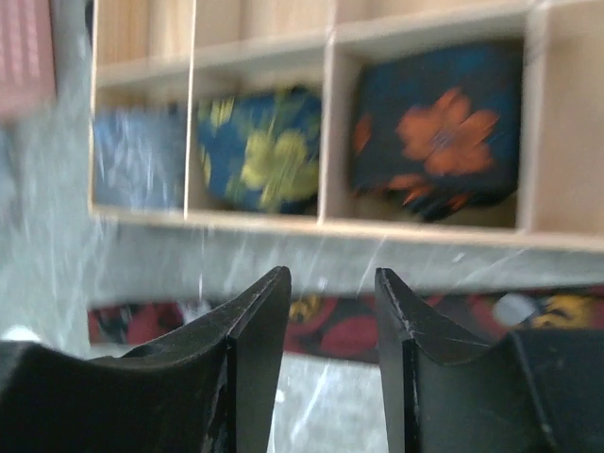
**Give the depth of the spot at pixel [151, 85] relative to the camera.
Options: 34.7 cm | 20.9 cm**
34.7 cm

**Estimate the distance from the camera to the spot at pixel [444, 26].
Options: 30.2 cm | 20.2 cm | 45.2 cm**
20.2 cm

**Is the spot at pixel [107, 65] less than 20 cm out from the lens?
Options: No | Yes**
No

**From where this photo was taken, how far away is the spot at pixel [226, 43]?
Options: 50.4 cm | 31.5 cm**
31.5 cm

**How far into the scene is the spot at pixel [54, 269], counting from the camera?
Options: 30.5 cm | 47.3 cm**
47.3 cm

